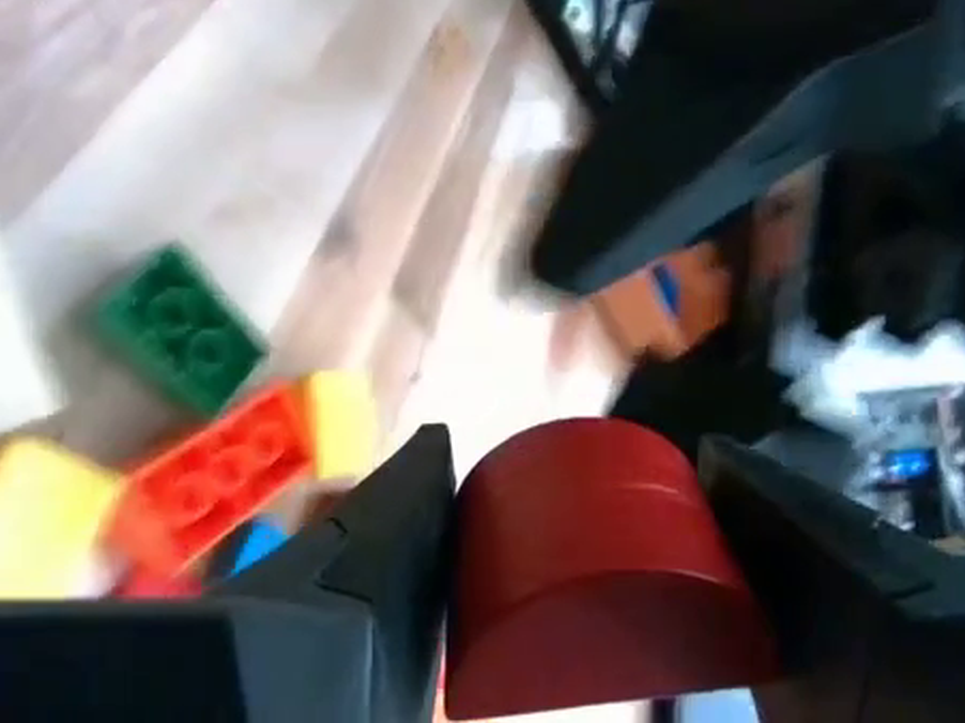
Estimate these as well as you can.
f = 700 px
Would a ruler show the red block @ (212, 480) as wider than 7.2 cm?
no
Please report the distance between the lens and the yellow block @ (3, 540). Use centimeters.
15.6 cm
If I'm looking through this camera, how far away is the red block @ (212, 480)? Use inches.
8.3 in
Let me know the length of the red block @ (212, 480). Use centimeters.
6.9 cm
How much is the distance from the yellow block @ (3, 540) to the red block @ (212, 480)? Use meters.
0.061 m
